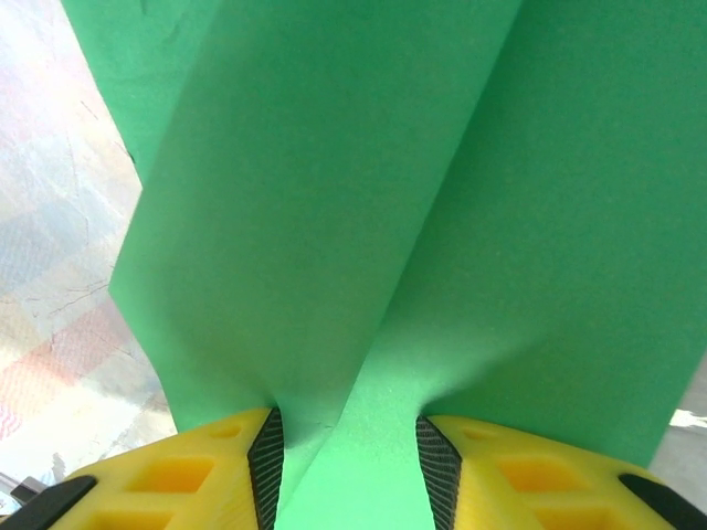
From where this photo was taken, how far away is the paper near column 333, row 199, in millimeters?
65
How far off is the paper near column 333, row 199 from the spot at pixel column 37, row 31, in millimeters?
65
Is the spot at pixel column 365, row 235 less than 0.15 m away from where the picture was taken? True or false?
True
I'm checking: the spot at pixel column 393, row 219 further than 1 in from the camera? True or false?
True
